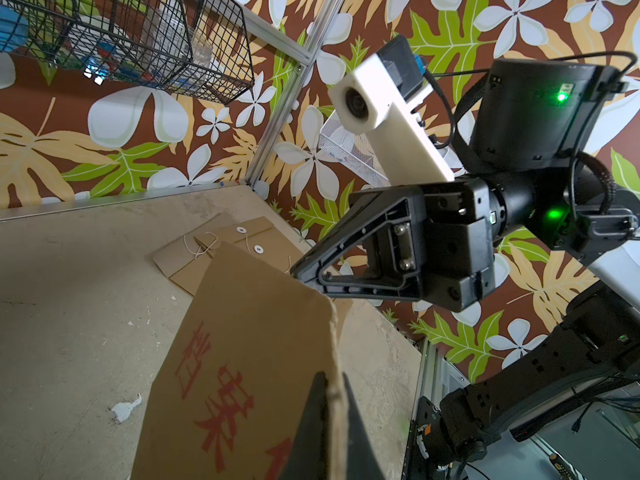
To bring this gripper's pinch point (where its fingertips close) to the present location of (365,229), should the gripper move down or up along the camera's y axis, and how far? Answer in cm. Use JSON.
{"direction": "up", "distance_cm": 5.5}

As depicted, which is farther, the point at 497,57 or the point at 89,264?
the point at 497,57

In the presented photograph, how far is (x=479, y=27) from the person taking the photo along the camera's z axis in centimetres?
55.5

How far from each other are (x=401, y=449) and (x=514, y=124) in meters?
0.543

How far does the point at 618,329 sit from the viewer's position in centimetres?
32.0

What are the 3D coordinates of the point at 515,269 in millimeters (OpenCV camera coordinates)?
(476, 68, 631)

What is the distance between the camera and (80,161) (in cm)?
49.0

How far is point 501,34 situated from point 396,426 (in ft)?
2.566

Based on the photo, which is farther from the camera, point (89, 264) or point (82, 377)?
point (89, 264)

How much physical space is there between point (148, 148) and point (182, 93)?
0.253 m

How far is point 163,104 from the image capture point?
0.536m

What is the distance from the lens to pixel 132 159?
564 mm

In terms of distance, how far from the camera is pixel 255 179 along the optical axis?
924 mm

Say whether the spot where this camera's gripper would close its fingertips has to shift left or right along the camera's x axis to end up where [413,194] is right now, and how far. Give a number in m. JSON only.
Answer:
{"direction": "right", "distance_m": 0.050}

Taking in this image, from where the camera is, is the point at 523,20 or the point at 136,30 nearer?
the point at 136,30

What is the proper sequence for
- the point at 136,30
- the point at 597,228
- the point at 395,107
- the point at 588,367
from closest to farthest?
the point at 395,107 < the point at 597,228 < the point at 588,367 < the point at 136,30

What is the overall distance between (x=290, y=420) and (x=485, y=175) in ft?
0.632

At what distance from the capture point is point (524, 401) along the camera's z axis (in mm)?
385

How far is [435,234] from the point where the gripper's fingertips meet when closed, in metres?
0.102

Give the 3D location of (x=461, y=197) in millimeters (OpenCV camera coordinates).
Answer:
(78, -22, 145)

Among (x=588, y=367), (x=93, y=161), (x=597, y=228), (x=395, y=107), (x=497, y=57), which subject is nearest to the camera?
(x=395, y=107)

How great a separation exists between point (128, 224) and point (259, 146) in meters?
0.453

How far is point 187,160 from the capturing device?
678mm

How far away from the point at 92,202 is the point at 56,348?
28.8 centimetres

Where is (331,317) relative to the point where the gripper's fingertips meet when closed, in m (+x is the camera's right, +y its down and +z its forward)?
(0.000, -0.019, 0.015)

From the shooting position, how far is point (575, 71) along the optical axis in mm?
141

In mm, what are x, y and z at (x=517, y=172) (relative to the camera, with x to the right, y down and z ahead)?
(147, -47, 191)
